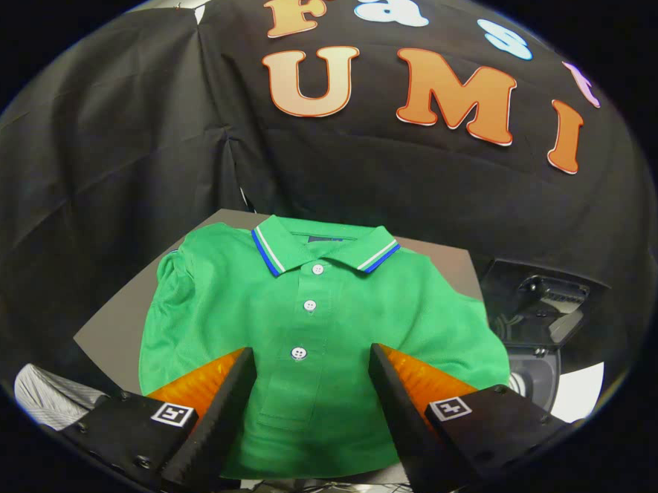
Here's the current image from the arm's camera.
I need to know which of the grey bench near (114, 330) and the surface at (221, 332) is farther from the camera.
grey bench near (114, 330)
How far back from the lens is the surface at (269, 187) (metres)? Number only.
0.979
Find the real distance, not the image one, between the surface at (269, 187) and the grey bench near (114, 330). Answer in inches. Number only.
35.2
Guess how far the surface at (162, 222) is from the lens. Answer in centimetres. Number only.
72.9
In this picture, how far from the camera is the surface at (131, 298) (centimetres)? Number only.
21.9
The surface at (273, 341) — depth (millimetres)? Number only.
149
